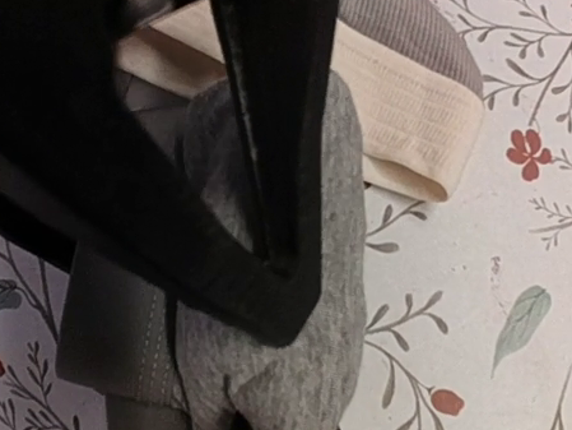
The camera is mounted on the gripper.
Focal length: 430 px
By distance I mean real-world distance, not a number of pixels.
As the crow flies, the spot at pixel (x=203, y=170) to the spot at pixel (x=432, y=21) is 9.5 centimetres.
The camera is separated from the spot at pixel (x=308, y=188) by 7.3 centimetres.
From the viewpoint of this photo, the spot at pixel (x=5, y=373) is 12.0 centimetres away.
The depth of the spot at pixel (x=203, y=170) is 8.6 centimetres.
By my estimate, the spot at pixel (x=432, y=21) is 12.8 centimetres from the camera.
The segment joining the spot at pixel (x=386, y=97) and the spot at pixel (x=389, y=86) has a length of 0.4 centimetres.
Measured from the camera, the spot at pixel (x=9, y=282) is 12.9 centimetres away.
